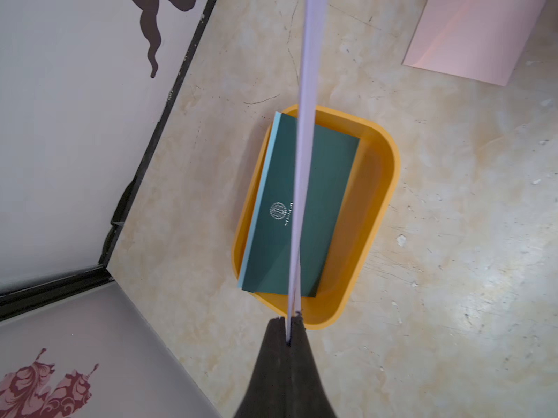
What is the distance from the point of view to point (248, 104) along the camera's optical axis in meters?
0.375

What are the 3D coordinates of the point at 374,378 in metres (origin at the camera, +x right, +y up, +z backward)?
(0.133, -0.221, -0.333)

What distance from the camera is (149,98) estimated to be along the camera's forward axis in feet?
1.446

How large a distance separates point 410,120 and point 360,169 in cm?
8.2

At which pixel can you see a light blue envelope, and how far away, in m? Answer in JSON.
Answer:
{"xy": [258, 203], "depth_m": 0.296}

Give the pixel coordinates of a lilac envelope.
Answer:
(301,144)

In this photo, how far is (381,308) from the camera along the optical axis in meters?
0.321

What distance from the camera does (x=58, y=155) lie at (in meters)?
0.393

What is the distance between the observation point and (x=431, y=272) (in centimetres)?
29.4

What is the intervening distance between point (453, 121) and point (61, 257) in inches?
28.77

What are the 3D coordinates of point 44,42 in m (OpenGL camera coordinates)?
(-0.313, 0.208, -0.308)

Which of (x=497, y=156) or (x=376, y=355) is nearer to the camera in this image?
(x=497, y=156)

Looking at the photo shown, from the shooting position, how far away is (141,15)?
0.364 meters

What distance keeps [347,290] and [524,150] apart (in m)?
0.240

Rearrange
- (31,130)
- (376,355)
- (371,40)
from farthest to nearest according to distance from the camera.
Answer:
(31,130) → (376,355) → (371,40)

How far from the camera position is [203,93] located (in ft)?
1.336

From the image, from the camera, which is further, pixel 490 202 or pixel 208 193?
pixel 208 193

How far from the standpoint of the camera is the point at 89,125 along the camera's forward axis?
40.0cm

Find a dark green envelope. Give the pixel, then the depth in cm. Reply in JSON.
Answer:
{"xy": [324, 203], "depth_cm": 30.9}

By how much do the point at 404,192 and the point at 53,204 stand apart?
0.588 m
